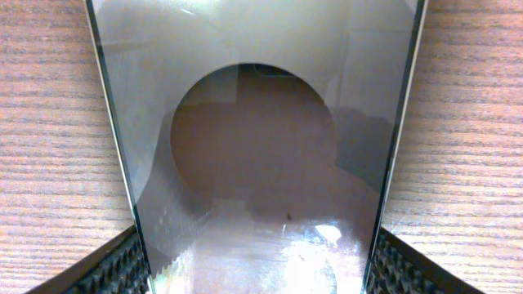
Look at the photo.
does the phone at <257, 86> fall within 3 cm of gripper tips No
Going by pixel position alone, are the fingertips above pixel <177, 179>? No
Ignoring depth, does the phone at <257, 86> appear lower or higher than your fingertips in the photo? Higher
